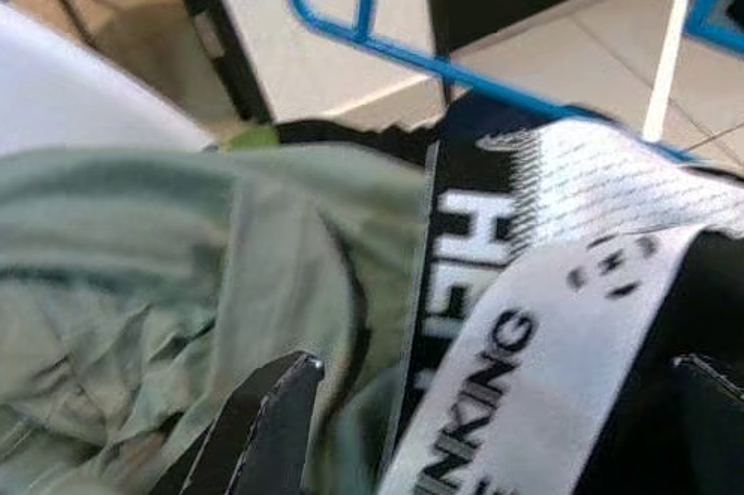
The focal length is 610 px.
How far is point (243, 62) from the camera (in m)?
1.007
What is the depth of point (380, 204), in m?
0.200
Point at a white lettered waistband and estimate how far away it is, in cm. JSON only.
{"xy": [547, 362], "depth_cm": 12.0}
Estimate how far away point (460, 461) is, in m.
0.121
